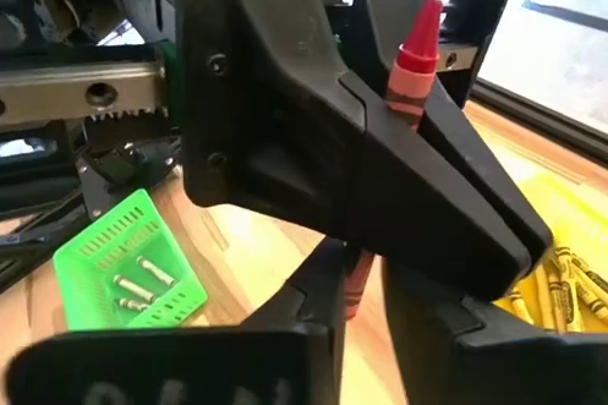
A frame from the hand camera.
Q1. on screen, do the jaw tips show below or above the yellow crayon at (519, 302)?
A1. Above

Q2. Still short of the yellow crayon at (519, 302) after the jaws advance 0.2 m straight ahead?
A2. No

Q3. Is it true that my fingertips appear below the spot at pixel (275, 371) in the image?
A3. No

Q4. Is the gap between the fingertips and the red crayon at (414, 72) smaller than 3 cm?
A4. No

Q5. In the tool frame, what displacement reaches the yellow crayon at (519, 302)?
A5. 12.7 cm right; 13.0 cm down; 15.0 cm forward

